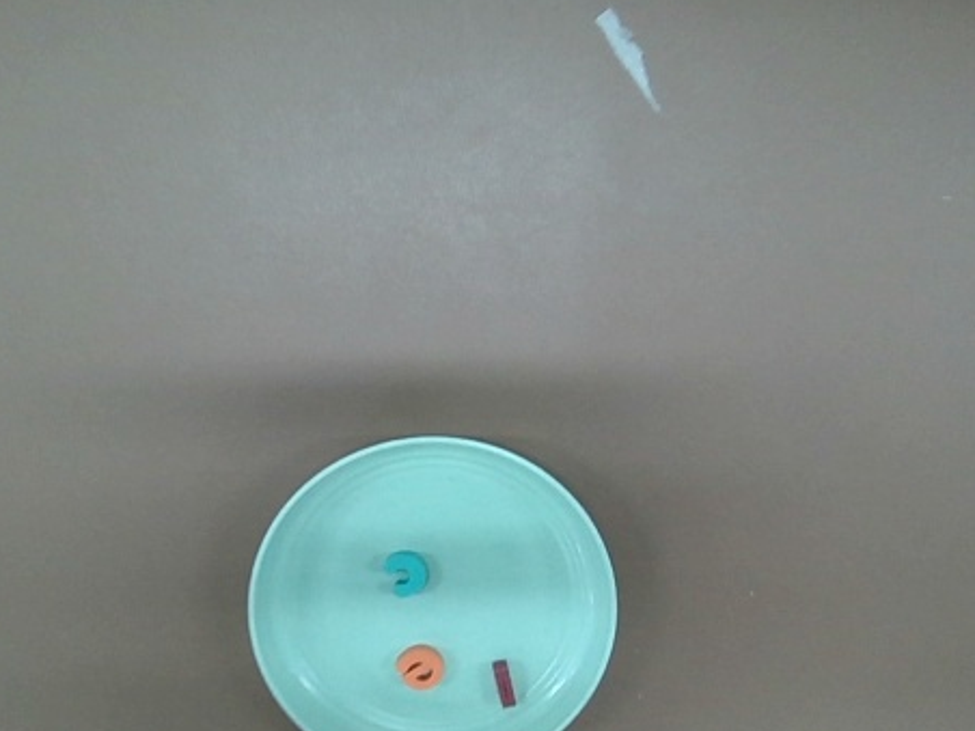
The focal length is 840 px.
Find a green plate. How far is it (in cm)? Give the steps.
Position in the image: (443, 544)
Endpoints: (249, 609), (615, 609)
Span in pixels = 615 - 249 = 366 px
True span ≈ 19.5 cm
Depth = focal length × true span / span in pixels = 840 × 19.5 / 366 = 44.8 cm
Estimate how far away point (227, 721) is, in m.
0.484
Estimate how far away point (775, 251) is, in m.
0.435
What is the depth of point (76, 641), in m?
0.471
